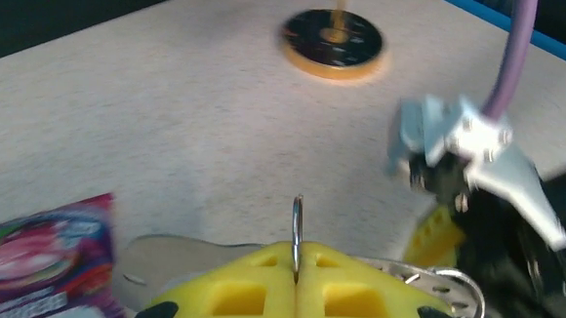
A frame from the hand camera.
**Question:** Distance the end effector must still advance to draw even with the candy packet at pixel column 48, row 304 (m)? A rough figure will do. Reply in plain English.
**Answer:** Measured along the approach axis, the fingertips are short of the candy packet at pixel column 48, row 304 by 0.12 meters.

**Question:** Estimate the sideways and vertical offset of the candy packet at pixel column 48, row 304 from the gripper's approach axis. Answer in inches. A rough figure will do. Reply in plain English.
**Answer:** The sideways and vertical offset from the gripper's axis to the candy packet at pixel column 48, row 304 is 7 inches to the left and 7 inches down.

